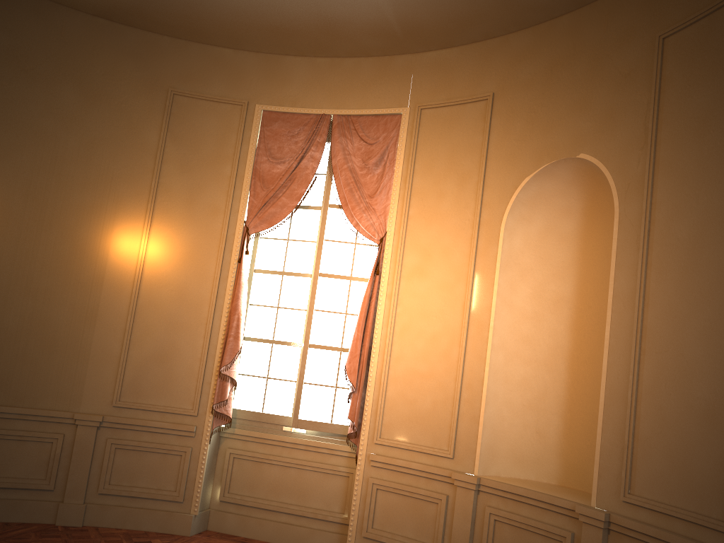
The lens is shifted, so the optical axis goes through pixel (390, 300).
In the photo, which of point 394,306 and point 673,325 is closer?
point 673,325

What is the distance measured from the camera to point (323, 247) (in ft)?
18.0

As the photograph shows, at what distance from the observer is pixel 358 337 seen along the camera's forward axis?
16.6 feet

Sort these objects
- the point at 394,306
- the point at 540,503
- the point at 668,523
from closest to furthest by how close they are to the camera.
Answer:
the point at 668,523
the point at 540,503
the point at 394,306

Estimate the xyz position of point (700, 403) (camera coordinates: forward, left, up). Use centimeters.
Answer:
(319, -157, -52)

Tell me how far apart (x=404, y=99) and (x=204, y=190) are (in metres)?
1.92

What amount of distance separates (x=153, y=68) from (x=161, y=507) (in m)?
3.80

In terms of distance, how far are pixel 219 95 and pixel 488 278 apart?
300cm

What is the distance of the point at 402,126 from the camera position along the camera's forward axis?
5.31 meters

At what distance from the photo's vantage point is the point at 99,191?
5353 mm

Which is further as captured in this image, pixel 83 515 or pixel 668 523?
pixel 83 515

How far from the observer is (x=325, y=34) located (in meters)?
5.26

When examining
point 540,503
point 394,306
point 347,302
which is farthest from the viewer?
point 347,302

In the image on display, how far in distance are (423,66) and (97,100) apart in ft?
9.26

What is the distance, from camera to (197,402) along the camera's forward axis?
17.4ft

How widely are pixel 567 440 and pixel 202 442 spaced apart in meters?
2.96

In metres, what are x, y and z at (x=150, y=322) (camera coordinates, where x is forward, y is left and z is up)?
(5.36, 2.05, -0.18)

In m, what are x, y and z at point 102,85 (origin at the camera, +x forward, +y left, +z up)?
(5.43, 2.49, 1.86)

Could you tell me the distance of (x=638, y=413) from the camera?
355cm

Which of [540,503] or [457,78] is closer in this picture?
[540,503]

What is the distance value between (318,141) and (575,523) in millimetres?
3696

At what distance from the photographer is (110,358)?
527 cm

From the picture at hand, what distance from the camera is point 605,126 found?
4.13 m
